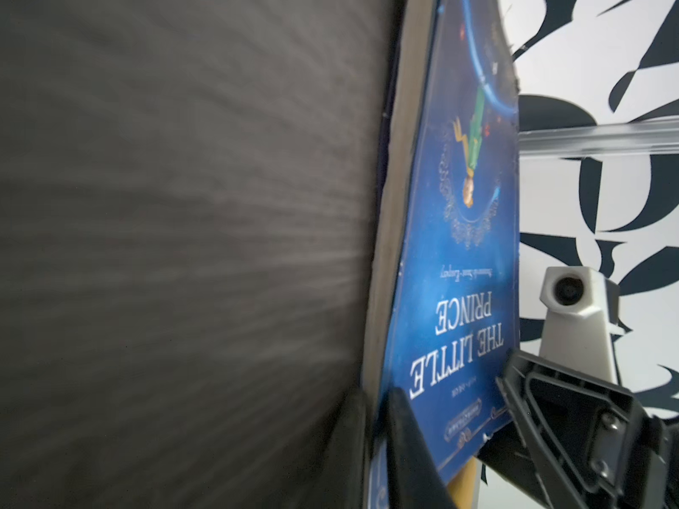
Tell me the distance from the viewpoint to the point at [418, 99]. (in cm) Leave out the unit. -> 8.6
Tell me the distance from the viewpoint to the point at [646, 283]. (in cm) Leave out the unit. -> 37.4
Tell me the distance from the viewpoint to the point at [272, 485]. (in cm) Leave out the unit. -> 7.1
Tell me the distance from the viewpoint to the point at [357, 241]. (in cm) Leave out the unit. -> 8.6
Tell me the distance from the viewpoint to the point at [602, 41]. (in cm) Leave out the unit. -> 23.9
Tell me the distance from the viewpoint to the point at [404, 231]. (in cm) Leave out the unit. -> 9.0
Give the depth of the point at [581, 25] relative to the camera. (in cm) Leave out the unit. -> 22.7
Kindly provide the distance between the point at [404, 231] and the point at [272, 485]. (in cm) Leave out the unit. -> 7.1
